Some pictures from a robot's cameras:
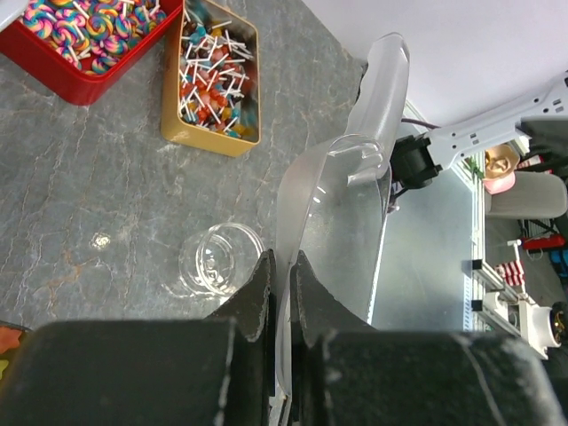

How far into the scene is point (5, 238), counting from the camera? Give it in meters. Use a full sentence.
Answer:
From where the picture was taken, point (5, 238) is about 0.304 meters away.
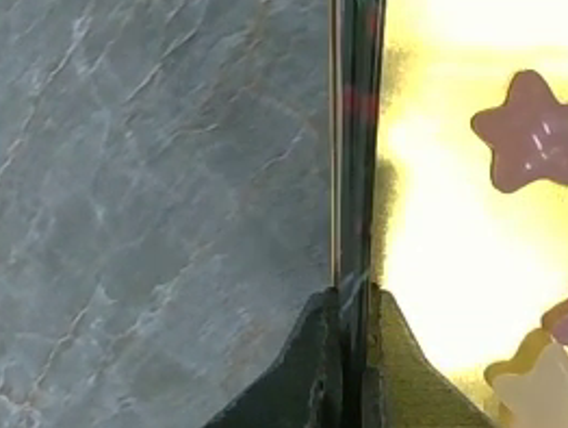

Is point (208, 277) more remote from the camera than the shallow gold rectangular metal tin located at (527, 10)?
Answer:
Yes
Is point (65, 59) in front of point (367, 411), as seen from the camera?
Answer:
No
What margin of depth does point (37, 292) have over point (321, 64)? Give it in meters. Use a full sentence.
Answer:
The range offset of point (37, 292) beyond point (321, 64) is 0.033 meters.
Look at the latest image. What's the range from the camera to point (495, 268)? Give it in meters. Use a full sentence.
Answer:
The estimated depth of point (495, 268) from the camera is 0.158 meters.
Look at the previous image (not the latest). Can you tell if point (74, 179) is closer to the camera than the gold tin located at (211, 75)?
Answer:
Yes
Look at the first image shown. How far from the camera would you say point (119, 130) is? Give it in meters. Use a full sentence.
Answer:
The distance between the camera and point (119, 130) comes out to 0.390 meters.
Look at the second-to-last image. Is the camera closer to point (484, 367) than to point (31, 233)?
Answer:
Yes
